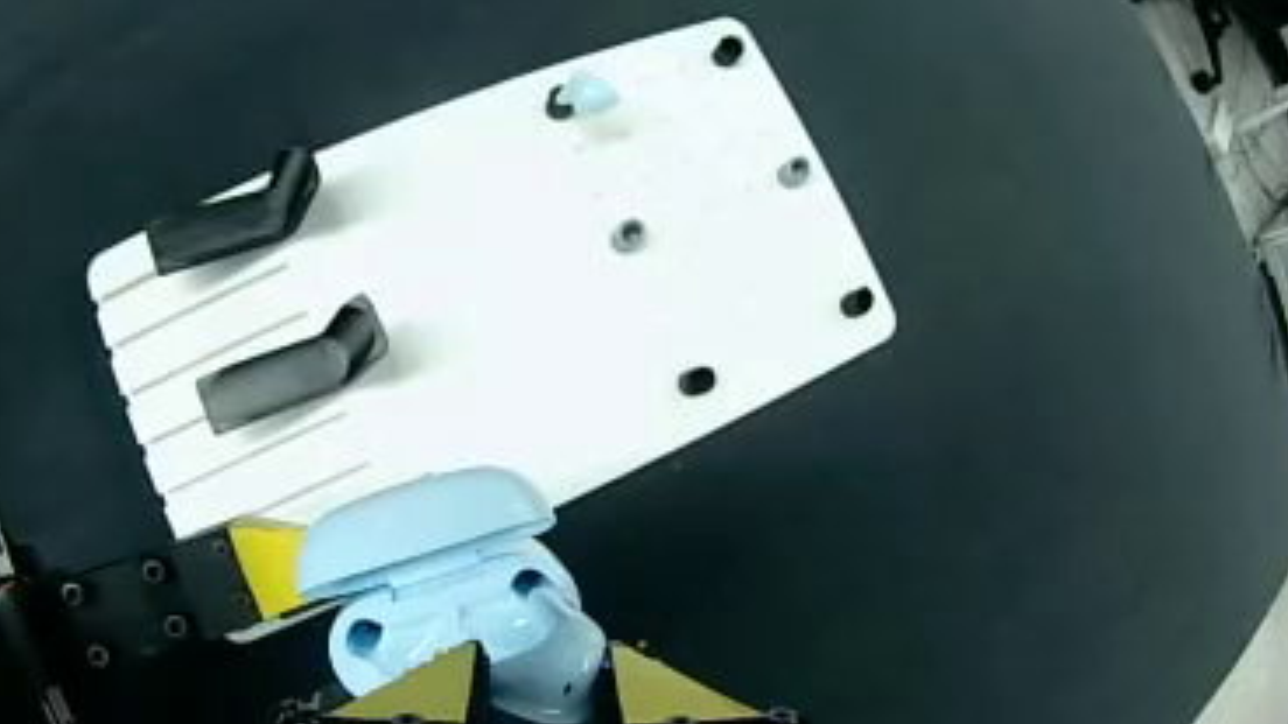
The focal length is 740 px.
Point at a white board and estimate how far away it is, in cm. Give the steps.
Position in the image: (544, 341)
Endpoints: (414, 118), (564, 502)
Apparent size = √((564 - 414)² + (502 - 118)²) = 412 px
True size ≈ 15.8 cm
Distance = focal length × true size / apparent size = 740 × 15.8 / 412 = 28.4 cm
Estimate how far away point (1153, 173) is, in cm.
34.6
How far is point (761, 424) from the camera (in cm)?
28.6
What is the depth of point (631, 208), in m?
0.281
